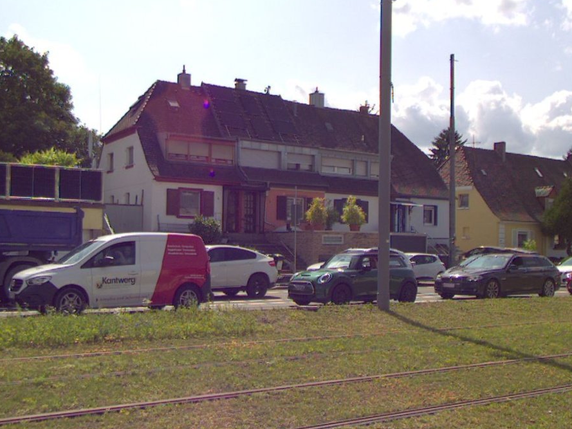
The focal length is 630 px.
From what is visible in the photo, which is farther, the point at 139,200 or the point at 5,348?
the point at 139,200

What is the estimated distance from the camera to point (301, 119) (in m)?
42.6

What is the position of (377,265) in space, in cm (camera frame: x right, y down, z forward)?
(218, 120, 1568)

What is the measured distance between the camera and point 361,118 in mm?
46678

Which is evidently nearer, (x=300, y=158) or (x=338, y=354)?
(x=338, y=354)

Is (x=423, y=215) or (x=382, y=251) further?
(x=423, y=215)

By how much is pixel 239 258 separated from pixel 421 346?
11.1 meters

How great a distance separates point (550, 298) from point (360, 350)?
10.9 m

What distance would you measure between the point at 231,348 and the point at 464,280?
12.9 m

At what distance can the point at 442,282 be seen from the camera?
20867 millimetres

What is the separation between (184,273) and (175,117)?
23.3 meters

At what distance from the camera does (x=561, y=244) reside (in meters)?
54.6

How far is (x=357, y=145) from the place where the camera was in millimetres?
41929

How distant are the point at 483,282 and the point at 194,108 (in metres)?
22.2

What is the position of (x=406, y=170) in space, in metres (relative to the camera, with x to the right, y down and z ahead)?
(8.20, -2.88, 45.06)

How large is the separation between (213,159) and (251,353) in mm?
27366

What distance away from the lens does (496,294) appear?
1828 centimetres

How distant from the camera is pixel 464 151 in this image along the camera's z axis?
53.2m

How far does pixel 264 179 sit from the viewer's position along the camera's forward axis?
36346 millimetres

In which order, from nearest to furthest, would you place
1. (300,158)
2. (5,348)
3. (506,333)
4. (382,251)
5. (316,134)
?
1. (5,348)
2. (506,333)
3. (382,251)
4. (300,158)
5. (316,134)

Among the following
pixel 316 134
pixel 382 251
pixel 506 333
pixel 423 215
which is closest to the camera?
pixel 506 333

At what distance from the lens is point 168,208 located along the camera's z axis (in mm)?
33046

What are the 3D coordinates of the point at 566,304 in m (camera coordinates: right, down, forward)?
(7.38, 2.32, 17.68)
